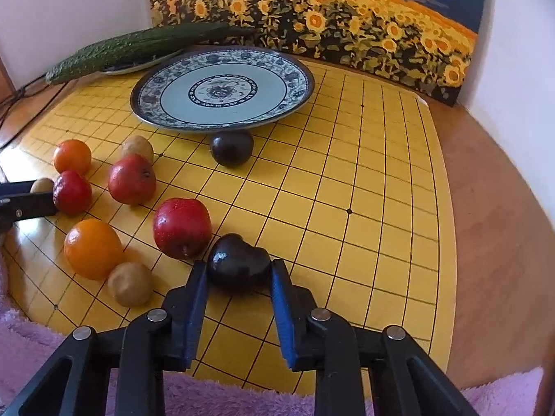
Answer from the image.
> The apple located at 181,222 — how wide is it in reality (cm)?
2.9 cm
> How far is the apple located at 181,222 away from the plate located at 224,88 (cm)?
16.7 cm
> Please identify which of the orange fruit located at 92,246 and the long bumpy dark-green cucumber is nearest the camera.
the orange fruit
